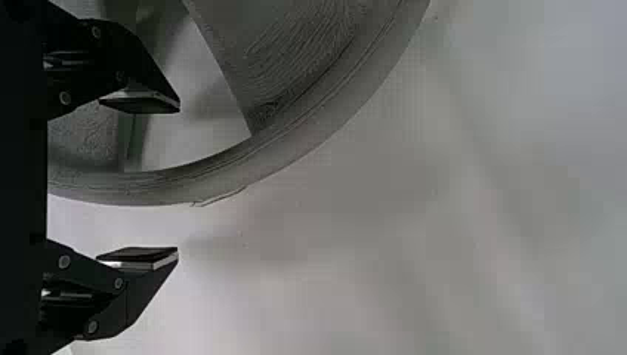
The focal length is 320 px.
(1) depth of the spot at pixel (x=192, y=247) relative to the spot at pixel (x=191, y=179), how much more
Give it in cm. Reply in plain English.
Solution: 5.6 centimeters more distance.
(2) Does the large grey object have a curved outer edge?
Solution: Yes, it does.
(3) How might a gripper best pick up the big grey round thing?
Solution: Close the jaws on either side of its rim and lift slowly so it doesn't tip or slip.
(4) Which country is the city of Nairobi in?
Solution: Kenya
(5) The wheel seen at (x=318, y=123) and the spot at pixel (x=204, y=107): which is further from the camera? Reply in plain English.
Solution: Looks like the spot at pixel (x=204, y=107).
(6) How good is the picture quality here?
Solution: The image is a bit soft and grainy, with muted colours and faint shadows on the pale surface.
